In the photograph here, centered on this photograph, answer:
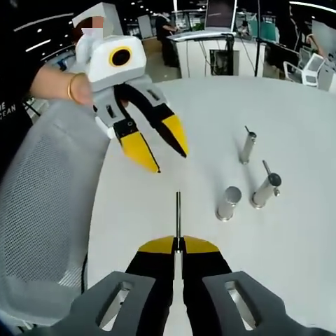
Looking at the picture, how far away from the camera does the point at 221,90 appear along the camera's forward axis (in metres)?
0.386

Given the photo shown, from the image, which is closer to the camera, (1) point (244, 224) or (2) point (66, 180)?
(1) point (244, 224)

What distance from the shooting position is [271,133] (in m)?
0.256

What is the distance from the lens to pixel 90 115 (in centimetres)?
31.9

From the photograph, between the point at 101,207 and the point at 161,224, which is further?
the point at 101,207

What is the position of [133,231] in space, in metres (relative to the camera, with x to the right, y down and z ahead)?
(-0.050, 0.092, 0.199)

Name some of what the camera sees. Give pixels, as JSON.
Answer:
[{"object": "thin cotter pin", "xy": [178, 210]}]

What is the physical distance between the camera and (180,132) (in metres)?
0.157

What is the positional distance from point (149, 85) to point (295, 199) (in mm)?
282

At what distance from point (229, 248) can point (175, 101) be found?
0.364 metres

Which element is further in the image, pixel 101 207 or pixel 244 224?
pixel 101 207

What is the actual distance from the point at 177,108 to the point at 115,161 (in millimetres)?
200

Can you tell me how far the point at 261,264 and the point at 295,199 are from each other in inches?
4.68

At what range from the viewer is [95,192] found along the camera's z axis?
28.2 centimetres

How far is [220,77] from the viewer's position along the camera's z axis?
44.6cm

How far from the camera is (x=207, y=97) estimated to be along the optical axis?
0.367m

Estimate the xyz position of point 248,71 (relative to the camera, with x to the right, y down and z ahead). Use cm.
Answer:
(108.2, -132.0, 146.6)

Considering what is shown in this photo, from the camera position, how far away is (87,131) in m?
0.309
